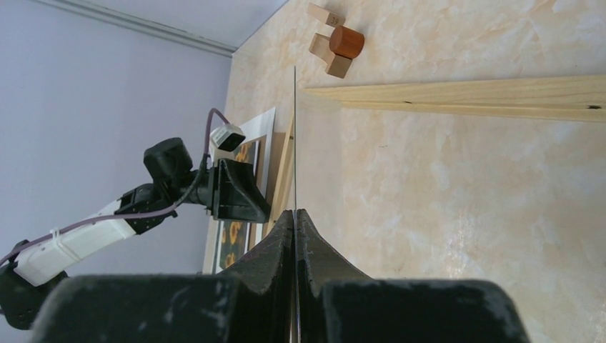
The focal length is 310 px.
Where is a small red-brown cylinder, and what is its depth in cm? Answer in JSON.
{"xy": [346, 44], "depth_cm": 34.6}
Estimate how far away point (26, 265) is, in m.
0.487
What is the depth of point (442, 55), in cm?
25.3
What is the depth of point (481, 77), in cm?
22.0
